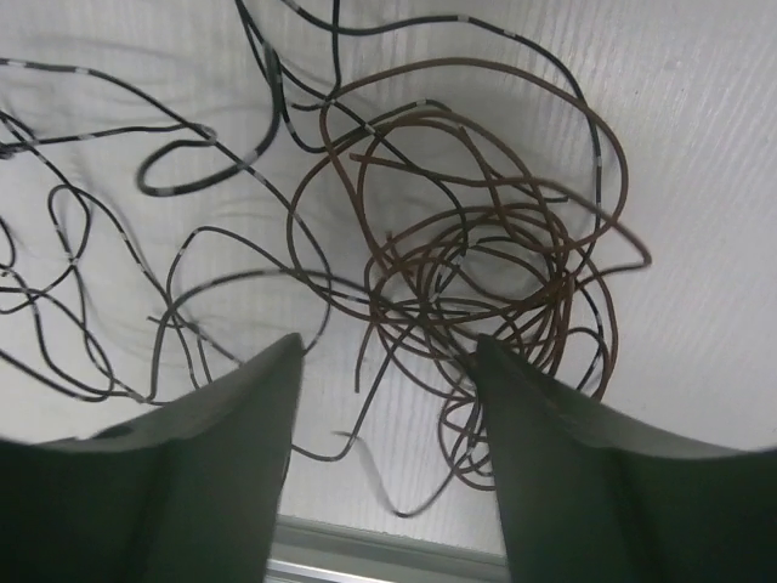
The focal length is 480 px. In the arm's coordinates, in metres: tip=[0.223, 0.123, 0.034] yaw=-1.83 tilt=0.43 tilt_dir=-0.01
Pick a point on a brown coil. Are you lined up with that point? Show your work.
Brown coil: pixel (486, 255)
Where the gripper would land: (393, 316)
Error right in the picture ≈ 0.031 m
Error up in the picture ≈ 0.025 m
Picture right, in the arm's axes = (cos(yaw), sin(yaw)) = (cos(-1.83), sin(-1.83)) = (-0.256, -0.967)
Picture up, in the arm's axes = (-sin(yaw), cos(yaw)) = (0.967, -0.256)
Move = error right × picture right + error up × picture up = 0.031 × (-0.256, -0.967) + 0.025 × (0.967, -0.256) = (0.016, -0.036) m
Target = tip + move = (0.223, 0.123) + (0.016, -0.036) = (0.239, 0.087) m
Distance to move = √(0.016² + (-0.036)²) = 0.039 m
Lined up (within 0.02 m)? 0.039 ≥ 0.02, so no
